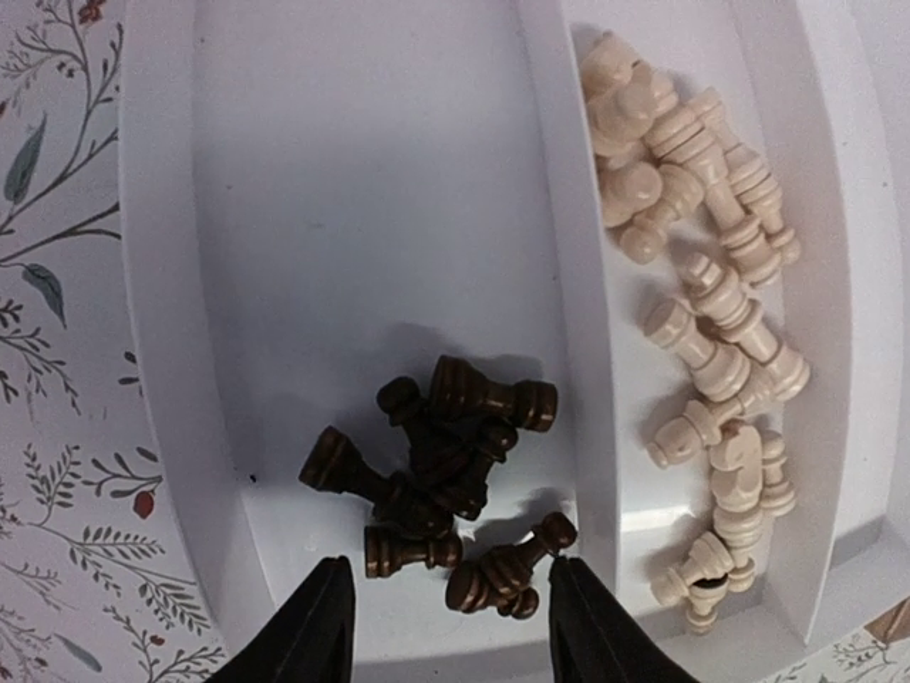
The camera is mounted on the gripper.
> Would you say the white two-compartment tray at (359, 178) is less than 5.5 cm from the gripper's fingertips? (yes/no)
no
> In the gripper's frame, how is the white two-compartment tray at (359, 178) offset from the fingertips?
left: 2.5 cm, then up: 7.2 cm, then forward: 6.6 cm
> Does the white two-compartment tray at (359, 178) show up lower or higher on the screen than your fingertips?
higher
